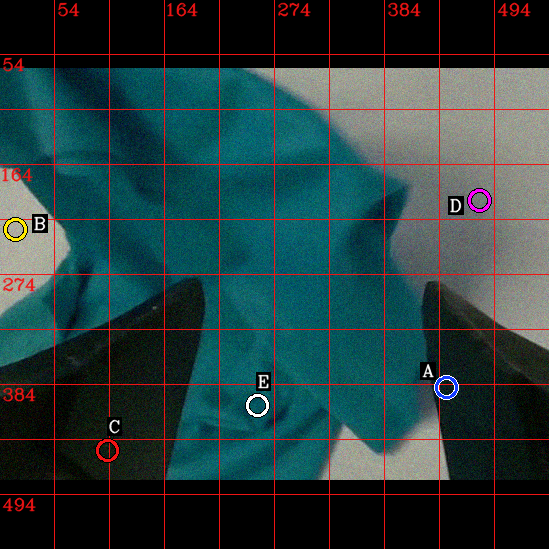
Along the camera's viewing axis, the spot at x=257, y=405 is 35 centimetres out.
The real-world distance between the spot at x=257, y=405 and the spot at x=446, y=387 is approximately 24 centimetres.
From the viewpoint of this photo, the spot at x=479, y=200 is 30 centimetres away.
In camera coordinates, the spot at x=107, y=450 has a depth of 10 centimetres.
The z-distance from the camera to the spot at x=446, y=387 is 12 centimetres.
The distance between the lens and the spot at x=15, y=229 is 55 centimetres.
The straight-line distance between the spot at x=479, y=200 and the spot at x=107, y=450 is 27 centimetres.
